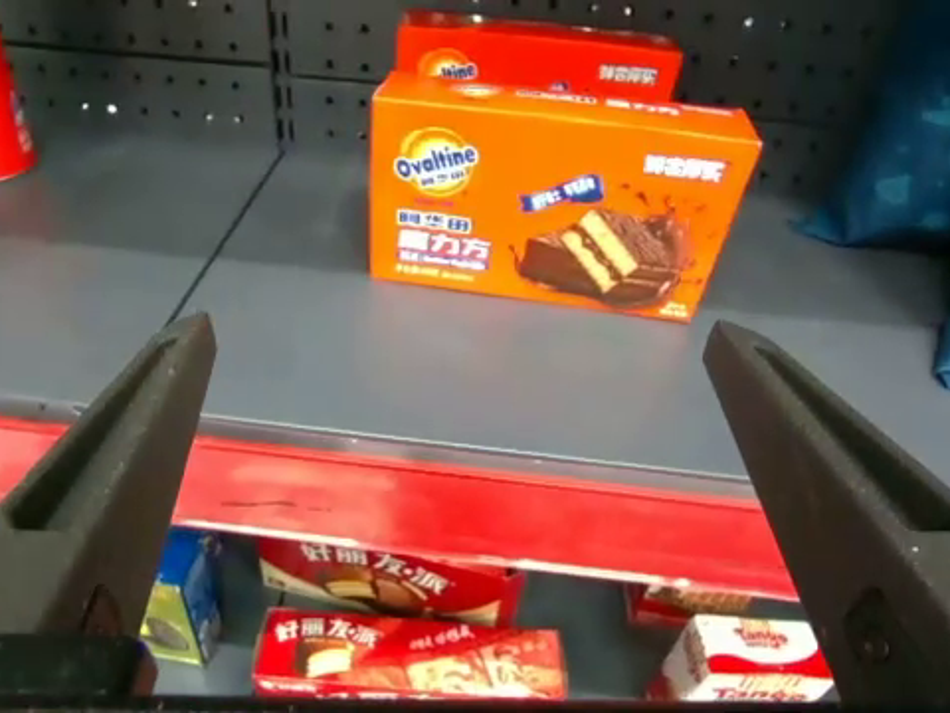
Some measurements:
How broad is the orange box at (555, 197)? (Unit: centimeters) Reply in plain English. 9.4 cm or so.
Say the depth of the orange box at (555, 197). (Unit: centimeters) Reply in plain English. Close to 27.6 cm.
How much length does the orange box at (555, 197) have? (Unit: centimeters) Reply in plain English. Probably 15.5 cm.
